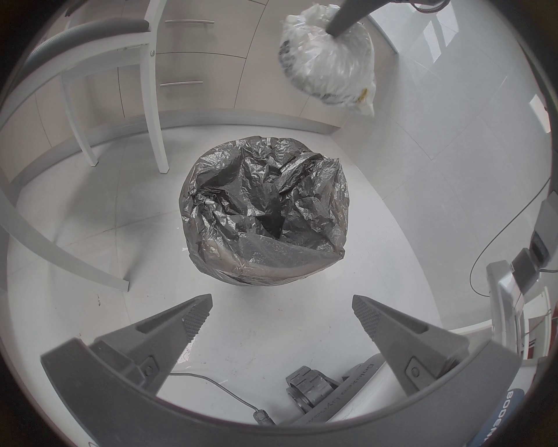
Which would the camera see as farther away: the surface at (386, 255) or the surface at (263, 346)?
The surface at (386, 255).
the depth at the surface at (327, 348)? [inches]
13.3 inches.
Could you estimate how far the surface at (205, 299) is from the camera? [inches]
3.4 inches.
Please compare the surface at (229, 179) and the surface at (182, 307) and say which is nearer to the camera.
The surface at (182, 307).
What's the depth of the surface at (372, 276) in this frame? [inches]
20.7 inches.
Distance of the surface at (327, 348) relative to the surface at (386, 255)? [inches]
20.2 inches.
